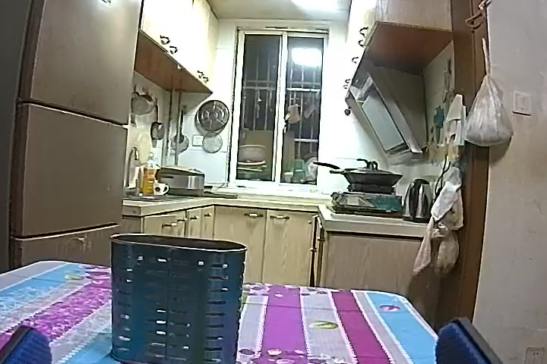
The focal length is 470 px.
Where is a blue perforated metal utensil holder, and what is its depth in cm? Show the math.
Pixel: (175, 292)
Edges: (112, 298), (240, 308)
Span in the image = sqrt((240 - 112)^2 + (308 - 298)^2) = 128 px
Real span ≈ 14.2 cm
Depth = focal length * real span / span in the image = 470 * 14.2 / 128 = 52.1 cm
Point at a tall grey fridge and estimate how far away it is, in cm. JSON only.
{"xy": [36, 14], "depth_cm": 107.2}
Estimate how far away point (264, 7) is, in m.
3.555
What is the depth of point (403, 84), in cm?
244.2
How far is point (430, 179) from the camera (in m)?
2.230
